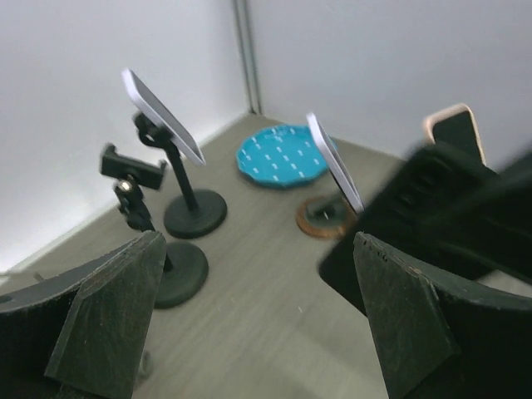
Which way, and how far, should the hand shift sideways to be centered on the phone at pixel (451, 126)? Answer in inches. right: 9.0 inches
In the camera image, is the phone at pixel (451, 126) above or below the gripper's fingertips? above
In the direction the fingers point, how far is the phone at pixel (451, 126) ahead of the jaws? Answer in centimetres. 23.6 centimetres
